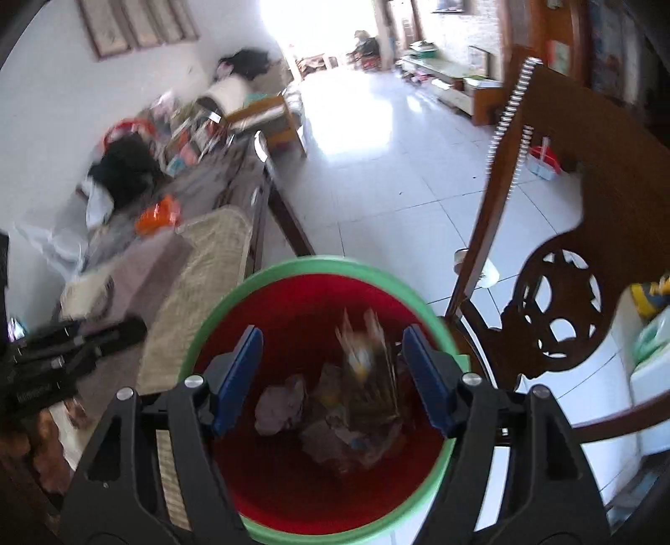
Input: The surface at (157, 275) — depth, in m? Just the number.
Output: 0.136
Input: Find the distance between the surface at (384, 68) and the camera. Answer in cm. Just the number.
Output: 360.4
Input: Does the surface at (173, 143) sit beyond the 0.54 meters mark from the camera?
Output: yes
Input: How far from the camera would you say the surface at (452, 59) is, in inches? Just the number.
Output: 79.6
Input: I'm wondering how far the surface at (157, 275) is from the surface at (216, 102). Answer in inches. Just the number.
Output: 84.9
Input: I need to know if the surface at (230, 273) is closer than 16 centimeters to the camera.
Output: no
